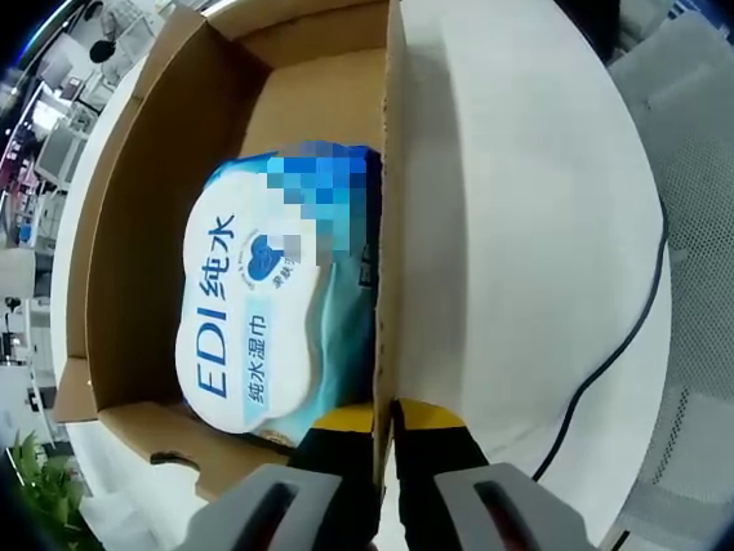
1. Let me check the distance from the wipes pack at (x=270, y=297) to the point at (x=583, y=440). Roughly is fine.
They're about 19 cm apart.
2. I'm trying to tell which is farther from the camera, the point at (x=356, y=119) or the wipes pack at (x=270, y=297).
The point at (x=356, y=119).
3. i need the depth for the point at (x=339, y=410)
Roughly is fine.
Close to 9 cm.
